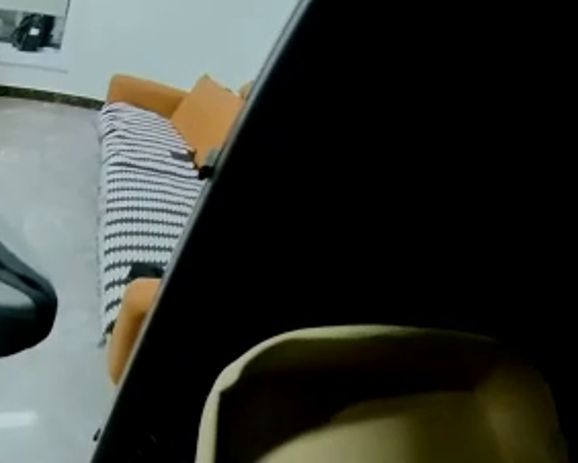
How far does pixel (177,54) lie from the point of view of this shot (cm)? Looks like 230 centimeters.
how far away is pixel (107,193) from the camera in this shot
Report lengths in cm. 99 centimeters, roughly.
Tell me the distance between the camera and pixel (175,82). Report lengths in cm. Estimated at 242 centimeters.
